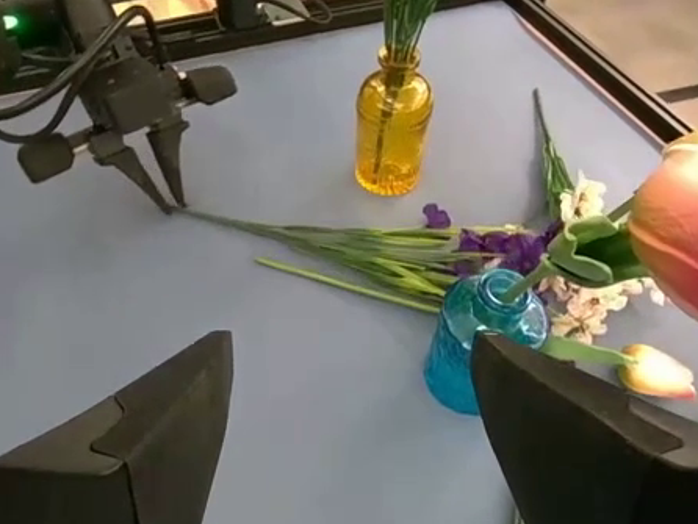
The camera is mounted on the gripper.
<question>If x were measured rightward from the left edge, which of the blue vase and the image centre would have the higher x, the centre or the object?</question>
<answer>the object</answer>
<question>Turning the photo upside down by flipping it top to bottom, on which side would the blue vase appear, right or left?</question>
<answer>right</answer>
